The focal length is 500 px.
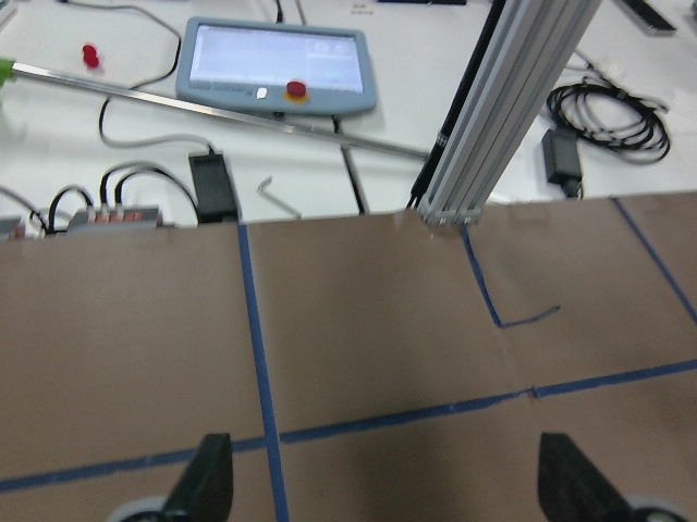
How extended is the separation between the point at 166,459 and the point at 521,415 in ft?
1.04

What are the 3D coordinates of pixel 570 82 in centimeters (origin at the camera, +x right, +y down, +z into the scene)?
(40.9, -33.9, 94.3)

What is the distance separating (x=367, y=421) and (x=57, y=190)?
1.529 ft

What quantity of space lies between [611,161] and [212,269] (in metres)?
0.68

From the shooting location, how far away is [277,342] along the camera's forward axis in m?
0.48

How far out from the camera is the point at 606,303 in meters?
0.57

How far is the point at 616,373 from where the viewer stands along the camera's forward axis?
0.52 meters

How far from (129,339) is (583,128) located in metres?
0.78

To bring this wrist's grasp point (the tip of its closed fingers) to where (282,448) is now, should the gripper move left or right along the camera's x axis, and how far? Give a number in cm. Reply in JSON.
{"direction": "left", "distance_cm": 7.0}

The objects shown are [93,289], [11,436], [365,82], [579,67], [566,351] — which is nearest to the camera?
[11,436]

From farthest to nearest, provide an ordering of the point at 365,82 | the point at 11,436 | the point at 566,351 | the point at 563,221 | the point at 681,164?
the point at 681,164 → the point at 365,82 → the point at 563,221 → the point at 566,351 → the point at 11,436

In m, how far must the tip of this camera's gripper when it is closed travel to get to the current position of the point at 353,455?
0.29

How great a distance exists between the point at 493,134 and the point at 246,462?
36.2cm

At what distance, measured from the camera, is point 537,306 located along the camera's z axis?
550 mm

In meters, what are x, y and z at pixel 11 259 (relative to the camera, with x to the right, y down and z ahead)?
(-0.324, -0.004, 0.480)

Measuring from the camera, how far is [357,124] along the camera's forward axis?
2.562 feet

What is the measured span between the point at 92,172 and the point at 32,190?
2.77 inches

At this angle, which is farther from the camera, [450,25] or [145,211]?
[450,25]

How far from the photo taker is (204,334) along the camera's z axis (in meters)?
0.47

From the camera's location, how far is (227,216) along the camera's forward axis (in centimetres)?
61.4

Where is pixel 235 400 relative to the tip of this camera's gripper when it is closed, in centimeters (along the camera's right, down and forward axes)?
(-11.3, 6.3, 28.2)

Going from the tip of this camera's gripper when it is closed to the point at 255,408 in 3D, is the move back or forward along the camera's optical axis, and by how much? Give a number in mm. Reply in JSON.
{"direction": "forward", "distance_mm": 281}

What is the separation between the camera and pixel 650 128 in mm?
885

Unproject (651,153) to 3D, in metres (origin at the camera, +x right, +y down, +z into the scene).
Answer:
(0.514, -0.187, 0.861)

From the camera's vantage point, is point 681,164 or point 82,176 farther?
point 681,164

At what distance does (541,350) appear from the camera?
52.0 centimetres

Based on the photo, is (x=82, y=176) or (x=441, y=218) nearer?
(x=441, y=218)
